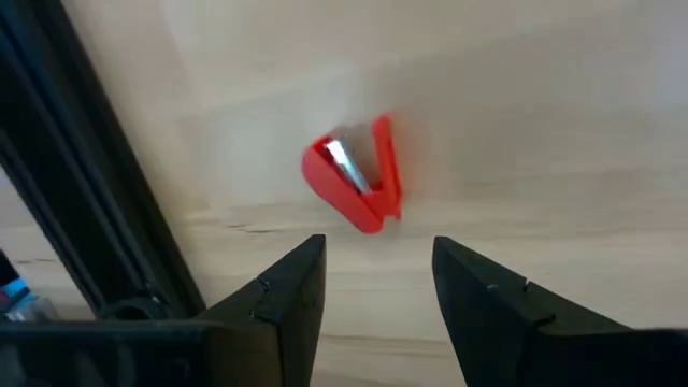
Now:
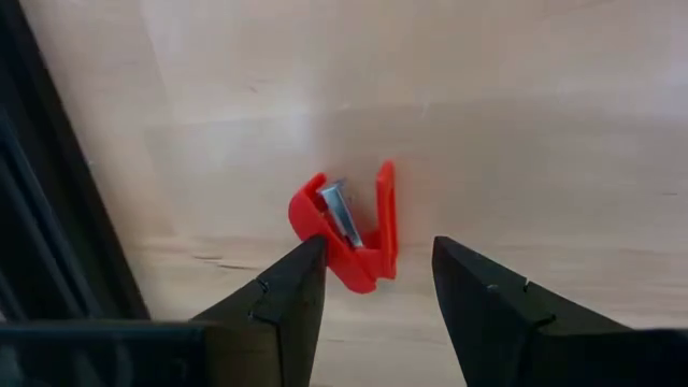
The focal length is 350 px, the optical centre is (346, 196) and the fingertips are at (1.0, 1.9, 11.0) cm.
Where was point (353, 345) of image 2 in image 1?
[367, 289]
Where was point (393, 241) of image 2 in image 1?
[396, 183]
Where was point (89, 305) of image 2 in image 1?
[148, 278]
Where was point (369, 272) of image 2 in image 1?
[376, 212]
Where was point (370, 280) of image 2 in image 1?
[378, 219]
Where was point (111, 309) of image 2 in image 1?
[164, 279]
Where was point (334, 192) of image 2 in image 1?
[337, 144]
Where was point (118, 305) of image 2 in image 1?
[170, 277]
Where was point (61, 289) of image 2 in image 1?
[125, 266]
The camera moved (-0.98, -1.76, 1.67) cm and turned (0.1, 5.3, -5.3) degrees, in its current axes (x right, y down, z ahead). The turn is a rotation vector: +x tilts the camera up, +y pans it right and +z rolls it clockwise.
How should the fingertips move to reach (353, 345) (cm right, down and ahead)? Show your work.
In image 1: (367, 289)
Lens distortion: small
With the camera's turn undone = (367, 289) rotated by (-0.1, -5.3, 5.3) degrees = (326, 290)
Shift in y = 290 − 345 = -55 px
Pixels from centre = 290 − 196 = 94 px
Depth = (focal length × move down − pixels from centre × move ahead) / shift = (350 × (-1.76) − 94 × 1.67) / (-55) = (-616 − 156.98) / (-55) = -772.98 / (-55) = 14.1 cm
Right of the camera = (x − centre x) × depth / focal length = (353 − 346) × 14.1 / 350 = 0.3 cm
Down from the camera = (y − centre y) × depth / focal length = (345 − 196) × 14.1 / 350 = 6.0 cm
From the fingertips = (right, down, depth) − fingertips = (0.3, 6.0, 14.1) − (1.0, 1.9, 11.0) = (-0.7, 4.1, 3.1) cm
Between the fingers? no
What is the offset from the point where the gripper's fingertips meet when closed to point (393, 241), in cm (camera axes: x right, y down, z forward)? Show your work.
In image 1: (396, 183)
Lens distortion: small
With the camera's turn undone = (396, 183) rotated by (-0.1, -5.3, 5.3) degrees = (364, 187)
Shift in y = 187 − 241 = -54 px
Pixels from centre = 187 − 196 = -9 px
Depth = (focal length × move down − pixels from centre × move ahead) / shift = (350 × (-1.76) − (-9) × 1.67) / (-54) = (-616 − (-15.03)) / (-54) = -600.97 / (-54) = 11.1 cm
Right of the camera = (x − centre x) × depth / focal length = (393 − 346) × 11.1 / 350 = 1.5 cm
Down from the camera = (y − centre y) × depth / focal length = (241 − 196) × 11.1 / 350 = 1.4 cm
From the fingertips = (right, down, depth) − fingertips = (1.5, 1.4, 11.1) − (1.0, 1.9, 11.0) = (0.5, -0.5, 0.1) cm
Between the fingers? yes
